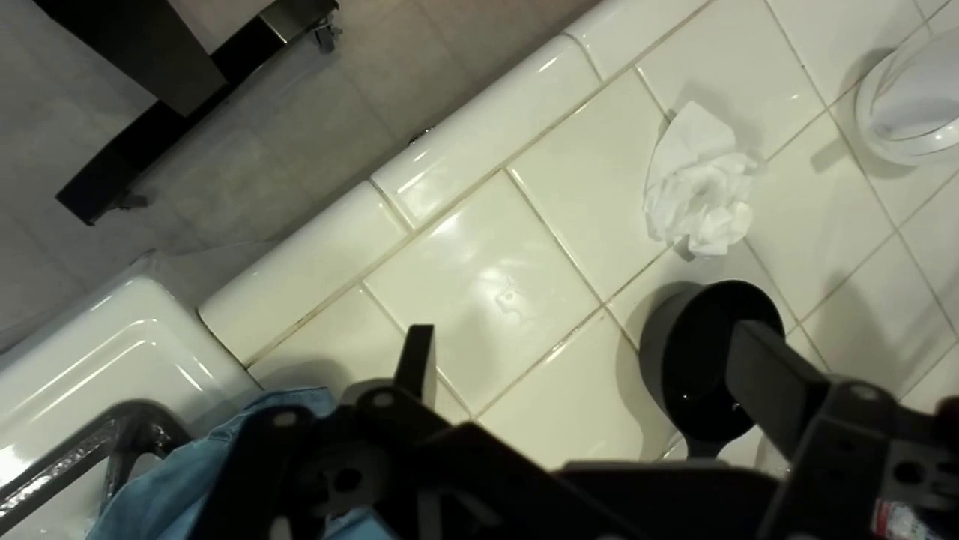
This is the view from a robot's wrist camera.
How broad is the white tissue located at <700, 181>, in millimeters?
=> 68 mm
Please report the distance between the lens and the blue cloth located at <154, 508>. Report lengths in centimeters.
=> 26.3 cm
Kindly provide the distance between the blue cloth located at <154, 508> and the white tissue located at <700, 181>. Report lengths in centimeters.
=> 36.0 cm
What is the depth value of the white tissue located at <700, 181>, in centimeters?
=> 36.2 cm
